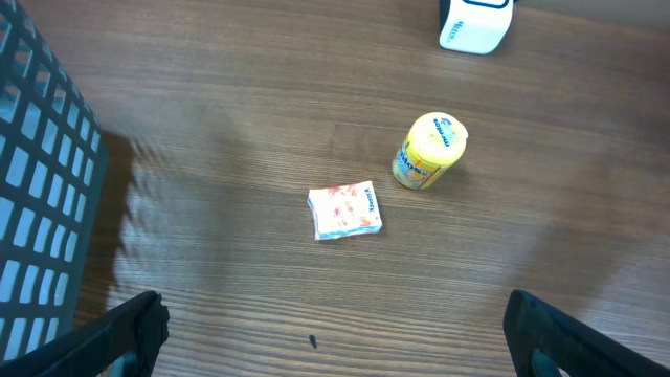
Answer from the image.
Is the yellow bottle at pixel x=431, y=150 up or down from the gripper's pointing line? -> down
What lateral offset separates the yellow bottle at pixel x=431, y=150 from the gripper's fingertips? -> right by 3.7 inches
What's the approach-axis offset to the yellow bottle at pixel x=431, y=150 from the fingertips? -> 9.7 inches
